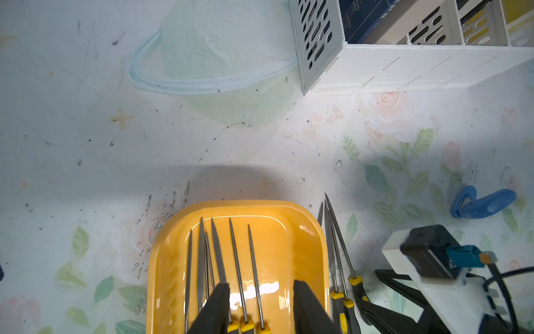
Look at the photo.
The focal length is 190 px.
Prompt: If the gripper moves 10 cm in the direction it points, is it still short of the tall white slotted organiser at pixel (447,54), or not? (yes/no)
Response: yes

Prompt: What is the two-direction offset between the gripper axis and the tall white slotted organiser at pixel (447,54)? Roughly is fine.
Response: The in-plane displacement between the gripper axis and the tall white slotted organiser at pixel (447,54) amounts to 23 cm to the right and 11 cm up.

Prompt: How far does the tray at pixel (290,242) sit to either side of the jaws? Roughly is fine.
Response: I need to move sideways to line up with the tray at pixel (290,242), and the move is 4 cm to the right.

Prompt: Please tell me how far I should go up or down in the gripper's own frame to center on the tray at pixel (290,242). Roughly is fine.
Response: The up/down move of the end effector in its own frame that lines it up with the tray at pixel (290,242) is 9 cm down.

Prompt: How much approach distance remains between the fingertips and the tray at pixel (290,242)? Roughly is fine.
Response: In the gripper's forward direction, the gap from the tips to the tray at pixel (290,242) measures 12 cm.

